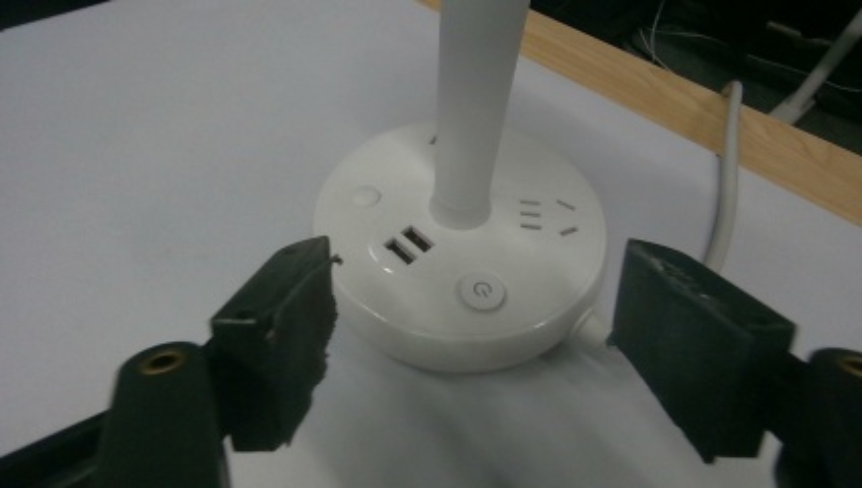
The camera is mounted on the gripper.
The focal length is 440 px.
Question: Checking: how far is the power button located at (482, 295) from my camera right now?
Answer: 5.9 inches

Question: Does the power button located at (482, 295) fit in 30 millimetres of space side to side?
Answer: yes

